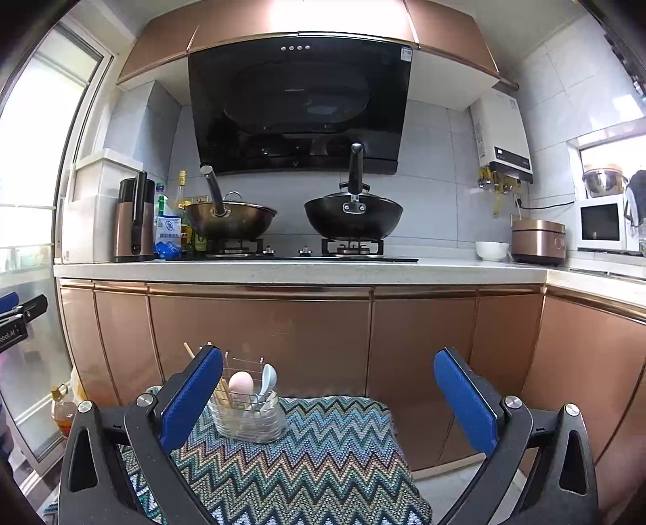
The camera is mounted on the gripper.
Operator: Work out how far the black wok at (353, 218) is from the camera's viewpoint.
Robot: 693mm
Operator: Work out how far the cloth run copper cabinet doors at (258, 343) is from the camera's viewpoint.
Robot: 559mm
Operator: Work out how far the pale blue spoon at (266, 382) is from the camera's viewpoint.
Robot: 415mm
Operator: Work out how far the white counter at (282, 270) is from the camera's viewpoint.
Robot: 532mm
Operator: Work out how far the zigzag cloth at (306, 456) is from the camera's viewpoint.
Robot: 373mm
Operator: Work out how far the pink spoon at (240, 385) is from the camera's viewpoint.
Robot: 384mm
